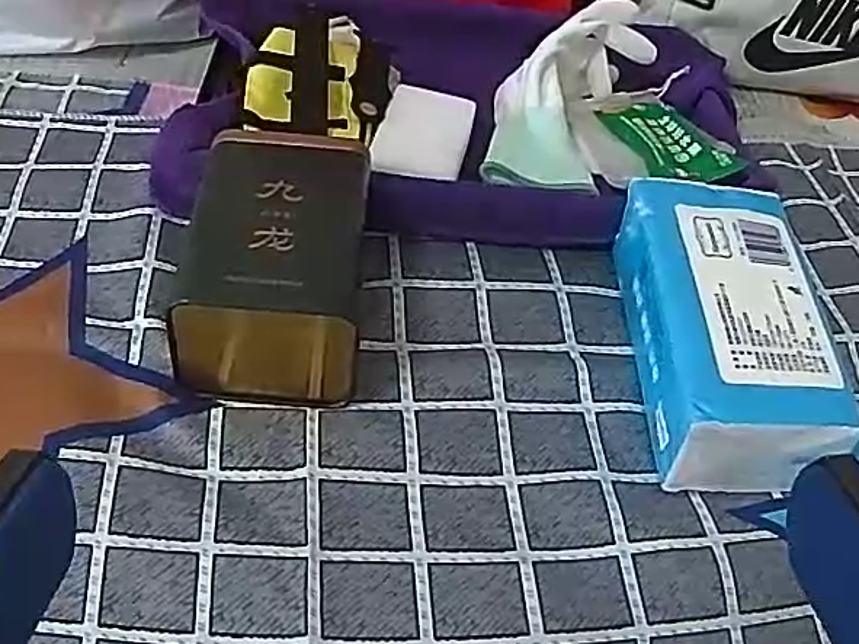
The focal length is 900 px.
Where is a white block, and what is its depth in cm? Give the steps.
Pixel: (426, 133)
Edges: (380, 124), (467, 147)
Apparent span = √((467 − 380)² + (147 − 124)²) = 90 px
Real span ≈ 5.1 cm
Depth = focal length × real span ÷ apparent span = 900 × 5.1 ÷ 90 = 51.0 cm
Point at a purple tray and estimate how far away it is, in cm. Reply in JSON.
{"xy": [448, 205], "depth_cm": 47.2}
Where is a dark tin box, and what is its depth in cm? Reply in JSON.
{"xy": [276, 271], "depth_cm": 36.7}
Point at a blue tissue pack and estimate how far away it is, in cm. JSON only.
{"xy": [731, 329], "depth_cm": 38.4}
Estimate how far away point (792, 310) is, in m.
0.40
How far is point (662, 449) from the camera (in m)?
0.38
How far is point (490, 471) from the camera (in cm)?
38.2
